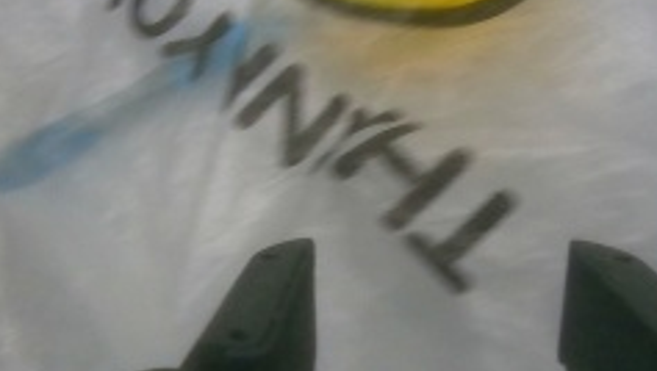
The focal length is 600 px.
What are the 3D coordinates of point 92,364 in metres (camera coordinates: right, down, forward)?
(-0.073, 0.056, 0.190)

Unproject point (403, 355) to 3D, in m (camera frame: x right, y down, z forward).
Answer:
(0.020, 0.047, 0.160)

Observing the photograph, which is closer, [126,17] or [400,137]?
[400,137]

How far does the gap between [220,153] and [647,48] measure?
14.1 centimetres

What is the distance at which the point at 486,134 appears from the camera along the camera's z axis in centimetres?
18.1

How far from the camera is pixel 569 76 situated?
0.18m

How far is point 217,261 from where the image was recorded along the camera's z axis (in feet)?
0.63

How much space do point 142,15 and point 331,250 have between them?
143 millimetres

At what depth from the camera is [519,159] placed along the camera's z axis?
0.567 ft

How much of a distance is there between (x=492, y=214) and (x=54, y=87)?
187 millimetres

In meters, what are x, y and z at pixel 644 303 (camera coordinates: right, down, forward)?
(0.041, 0.015, 0.074)

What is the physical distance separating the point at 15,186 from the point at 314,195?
0.12 metres

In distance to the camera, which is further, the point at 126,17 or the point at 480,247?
the point at 126,17

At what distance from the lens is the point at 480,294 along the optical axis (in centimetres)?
16.0

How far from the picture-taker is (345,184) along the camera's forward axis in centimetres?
18.7

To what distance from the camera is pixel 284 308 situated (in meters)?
0.08

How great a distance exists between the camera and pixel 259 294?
8.3 cm

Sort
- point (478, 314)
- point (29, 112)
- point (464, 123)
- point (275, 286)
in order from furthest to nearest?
point (29, 112)
point (464, 123)
point (478, 314)
point (275, 286)

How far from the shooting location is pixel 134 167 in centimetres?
22.5

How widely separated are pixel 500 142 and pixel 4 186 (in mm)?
185

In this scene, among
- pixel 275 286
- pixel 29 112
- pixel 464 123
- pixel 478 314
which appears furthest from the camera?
pixel 29 112

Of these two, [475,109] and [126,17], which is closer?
[475,109]

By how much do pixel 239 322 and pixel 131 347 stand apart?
127 mm
